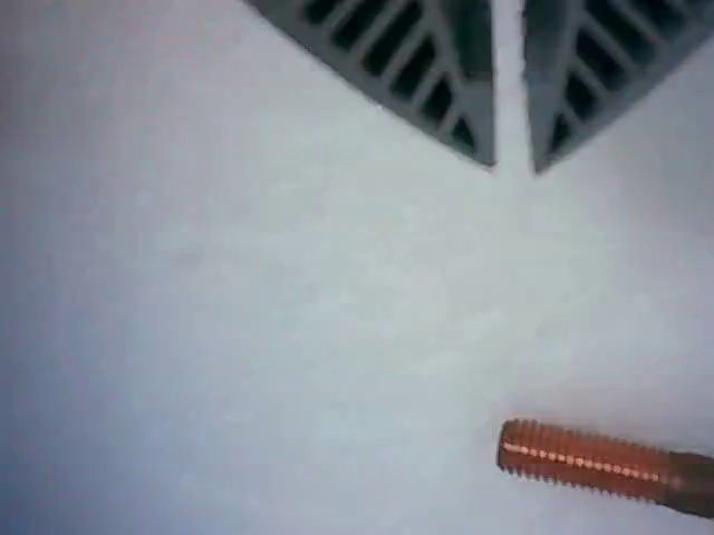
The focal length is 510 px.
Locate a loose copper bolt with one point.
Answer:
[591, 463]

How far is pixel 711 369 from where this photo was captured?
8.09 inches

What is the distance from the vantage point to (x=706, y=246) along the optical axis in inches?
8.60

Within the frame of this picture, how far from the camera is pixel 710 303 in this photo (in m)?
0.213
